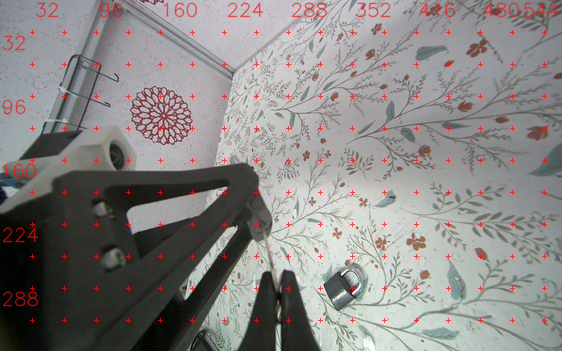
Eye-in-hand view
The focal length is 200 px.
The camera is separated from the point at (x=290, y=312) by 0.07 m.
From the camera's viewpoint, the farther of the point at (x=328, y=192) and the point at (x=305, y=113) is the point at (x=305, y=113).
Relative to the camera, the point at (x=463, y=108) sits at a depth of 0.20 m.
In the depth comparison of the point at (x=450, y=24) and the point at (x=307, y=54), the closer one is the point at (x=450, y=24).
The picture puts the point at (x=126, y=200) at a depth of 0.09 m.
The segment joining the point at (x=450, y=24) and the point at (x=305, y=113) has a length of 0.22 m.
